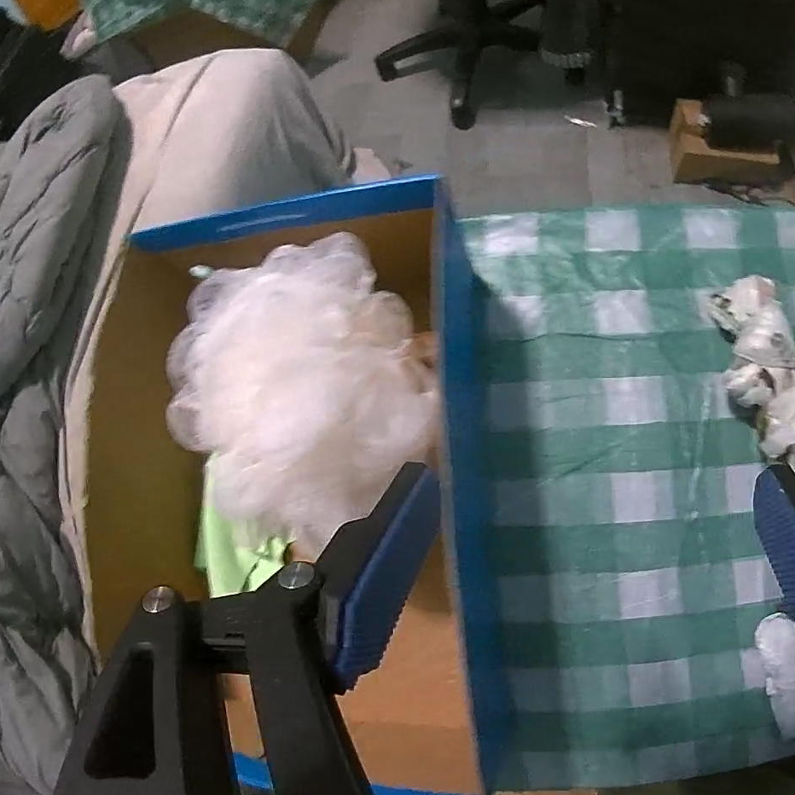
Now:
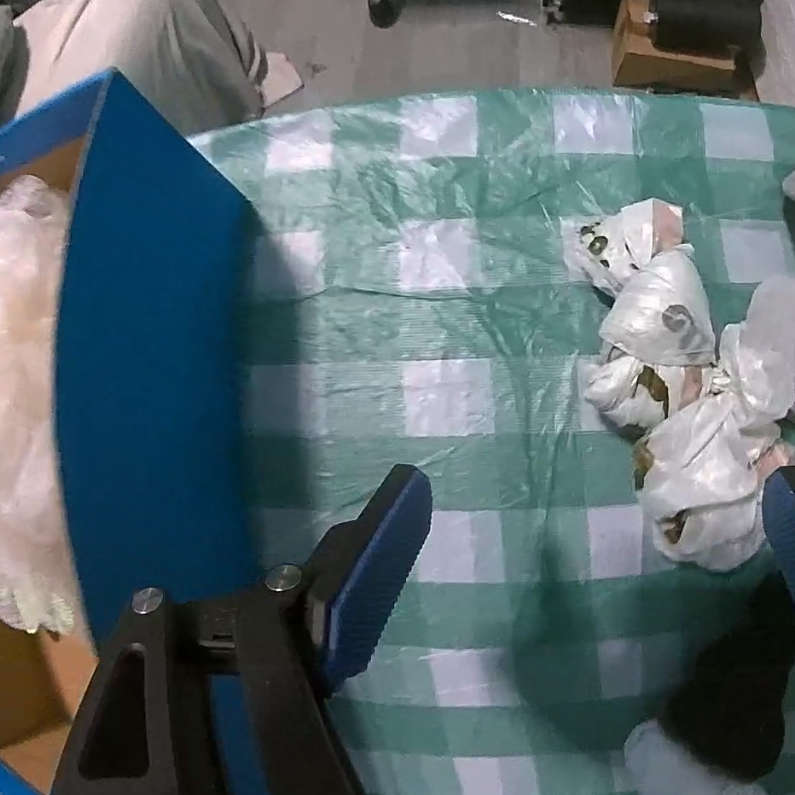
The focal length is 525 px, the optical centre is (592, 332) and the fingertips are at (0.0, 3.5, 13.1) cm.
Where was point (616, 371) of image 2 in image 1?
[745, 372]
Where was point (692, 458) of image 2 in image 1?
[791, 418]
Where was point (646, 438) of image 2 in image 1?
[764, 409]
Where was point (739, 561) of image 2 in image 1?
out of view
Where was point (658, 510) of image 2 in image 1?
[774, 450]
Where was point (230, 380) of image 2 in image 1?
[475, 393]
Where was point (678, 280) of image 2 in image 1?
[776, 319]
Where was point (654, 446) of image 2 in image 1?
[770, 411]
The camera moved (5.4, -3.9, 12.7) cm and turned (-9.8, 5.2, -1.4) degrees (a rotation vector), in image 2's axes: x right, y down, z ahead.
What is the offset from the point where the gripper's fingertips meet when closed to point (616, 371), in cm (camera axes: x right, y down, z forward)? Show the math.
Same point in image 1: (745, 372)
Lens distortion: small
Corrected for the turn = (745, 372) rotated by (9.8, -5.2, 1.4) degrees = (695, 285)
Disparity in y = 285 - 371 = -86 px
Pixels from centre = 285 - 332 = -47 px
Depth = (focal length * move down - pixels from centre * move ahead) / disparity = (525 * (-3.9) - (-47) * 12.7) / (-86) = (-2047.5 - (-596.9)) / (-86) = -1450.6 / (-86) = 16.9 cm
Right of the camera = (x - centre x) * depth / focal length = (616 - 592) * 16.9 / 525 = 0.8 cm
Down from the camera = (y - centre y) * depth / focal length = (371 - 332) * 16.9 / 525 = 1.3 cm
Offset = (right, down, depth) - fingertips = (0.8, 1.3, 16.9) - (0.0, 3.5, 13.1) = (0.8, -2.2, 3.8) cm
Would the fingertips close on that exact spot? no
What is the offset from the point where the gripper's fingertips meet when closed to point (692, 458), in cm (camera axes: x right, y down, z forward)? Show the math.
Same point in image 1: (791, 418)
Lens distortion: small
Corrected for the turn = (791, 418) rotated by (9.8, -5.2, 1.4) degrees = (735, 330)
Disparity in y = 330 - 458 = -128 px
Pixels from centre = 330 - 332 = -2 px
Depth = (focal length * move down - pixels from centre * move ahead) / disparity = (525 * (-3.9) - (-2) * 12.7) / (-128) = (-2047.5 - (-25.4)) / (-128) = -2022.1 / (-128) = 15.8 cm
Right of the camera = (x - centre x) * depth / focal length = (692 - 592) * 15.8 / 525 = 3.0 cm
Down from the camera = (y - centre y) * depth / focal length = (458 - 332) * 15.8 / 525 = 3.8 cm
Offset = (right, down, depth) - fingertips = (3.0, 3.8, 15.8) - (0.0, 3.5, 13.1) = (3.0, 0.3, 2.7) cm
Would the fingertips close on that exact spot? no
